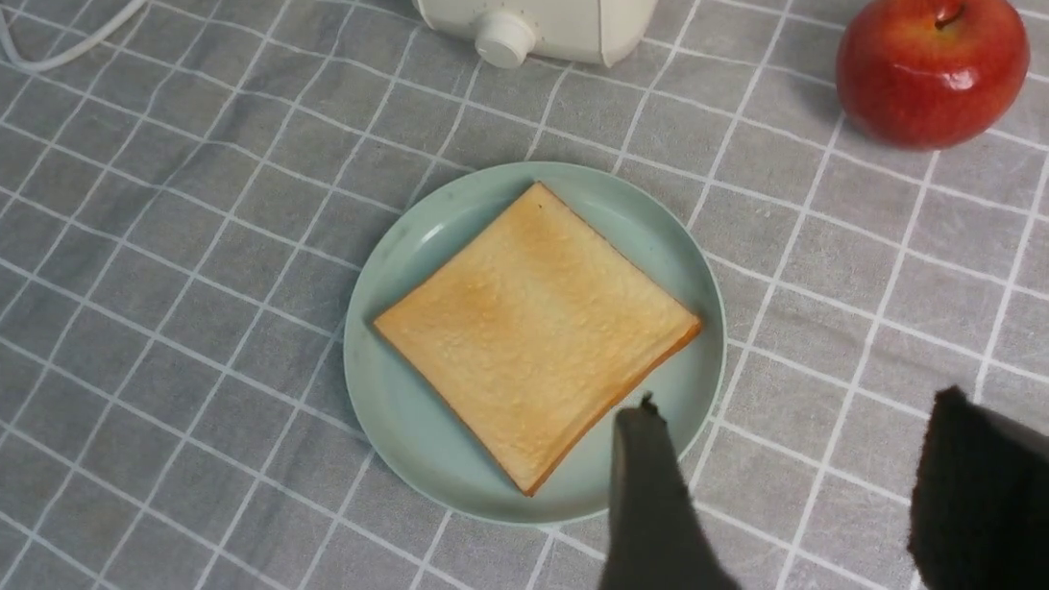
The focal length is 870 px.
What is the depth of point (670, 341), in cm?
40.6
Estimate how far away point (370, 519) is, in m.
0.42
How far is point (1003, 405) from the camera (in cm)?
38.5
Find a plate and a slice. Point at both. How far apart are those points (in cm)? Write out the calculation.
Plate: pixel (427, 447), depth ≈ 42.5 cm
Slice: pixel (538, 324), depth ≈ 41.5 cm
Offset across the image ≈ 8.1 cm
Depth offset = 42.5 − 41.5 = 1.0 cm
Distance = √(offset across the image² + depth offset²) = √(8.1² + 1.0²) = 8.2 cm
